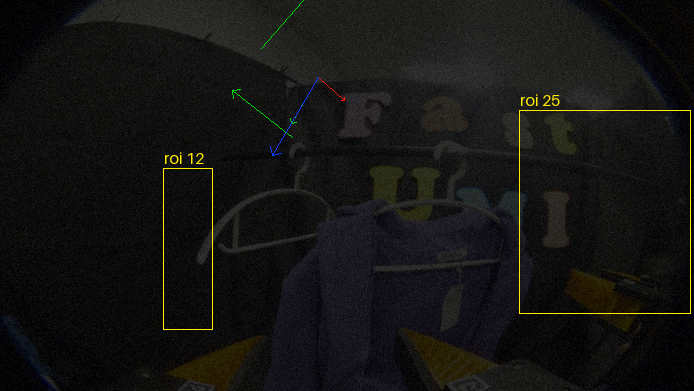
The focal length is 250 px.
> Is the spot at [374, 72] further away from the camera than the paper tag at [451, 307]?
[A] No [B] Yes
[B] Yes
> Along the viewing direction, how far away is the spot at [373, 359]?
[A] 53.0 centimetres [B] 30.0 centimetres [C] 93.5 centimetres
[B] 30.0 centimetres
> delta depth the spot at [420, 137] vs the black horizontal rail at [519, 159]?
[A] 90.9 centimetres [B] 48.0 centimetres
[A] 90.9 centimetres
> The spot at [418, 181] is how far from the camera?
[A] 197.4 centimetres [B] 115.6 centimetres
[B] 115.6 centimetres
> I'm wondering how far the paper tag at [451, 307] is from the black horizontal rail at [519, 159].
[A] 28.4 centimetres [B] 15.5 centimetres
[A] 28.4 centimetres
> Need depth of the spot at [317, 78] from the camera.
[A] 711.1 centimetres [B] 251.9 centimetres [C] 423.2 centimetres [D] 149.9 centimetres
[B] 251.9 centimetres
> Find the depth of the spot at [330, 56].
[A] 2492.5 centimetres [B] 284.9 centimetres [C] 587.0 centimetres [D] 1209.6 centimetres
[B] 284.9 centimetres
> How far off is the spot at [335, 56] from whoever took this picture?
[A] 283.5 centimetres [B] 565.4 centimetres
[A] 283.5 centimetres
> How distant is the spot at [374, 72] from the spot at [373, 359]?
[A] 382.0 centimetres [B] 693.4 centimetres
[A] 382.0 centimetres
